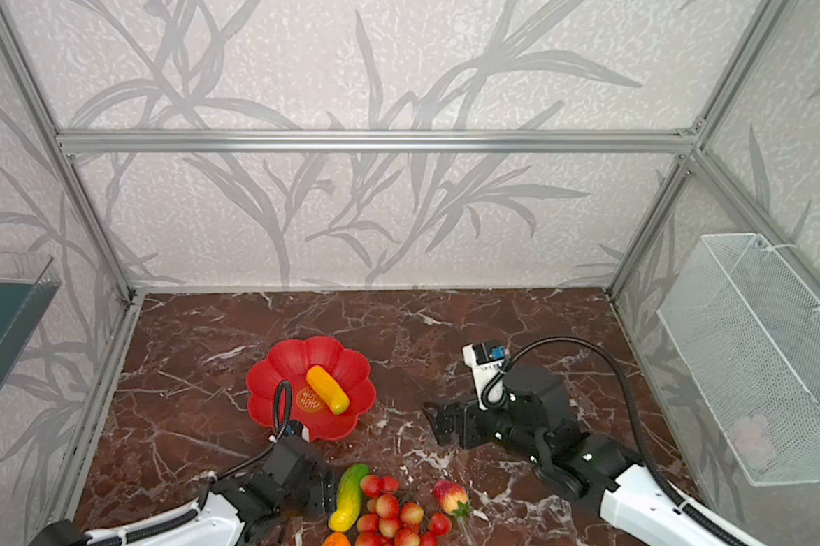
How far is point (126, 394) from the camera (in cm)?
105.3
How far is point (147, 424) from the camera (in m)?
1.008
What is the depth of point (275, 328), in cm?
117.0
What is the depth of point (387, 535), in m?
0.822
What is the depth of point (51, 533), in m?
0.457
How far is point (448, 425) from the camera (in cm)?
71.0
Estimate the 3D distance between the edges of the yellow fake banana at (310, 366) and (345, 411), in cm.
11.9
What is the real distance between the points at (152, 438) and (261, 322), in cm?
34.8
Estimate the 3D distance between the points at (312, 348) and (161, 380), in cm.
32.3
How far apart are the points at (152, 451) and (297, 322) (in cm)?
41.5
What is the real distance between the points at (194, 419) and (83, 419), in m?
0.255
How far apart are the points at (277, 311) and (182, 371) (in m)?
0.253
